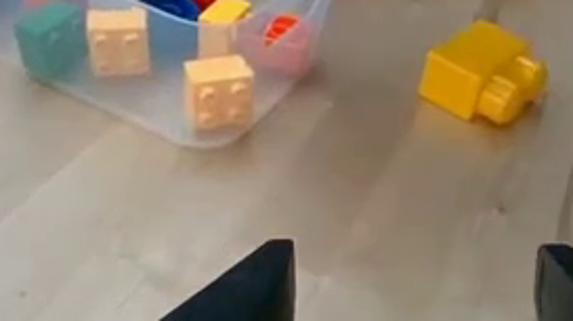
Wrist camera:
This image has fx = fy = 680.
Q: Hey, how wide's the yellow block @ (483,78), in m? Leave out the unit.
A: 0.069
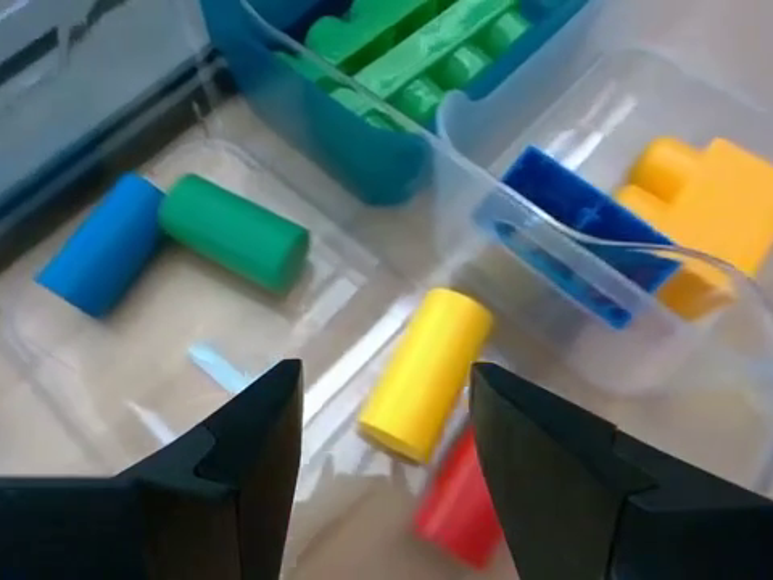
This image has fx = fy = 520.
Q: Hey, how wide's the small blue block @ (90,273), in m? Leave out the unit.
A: 0.030
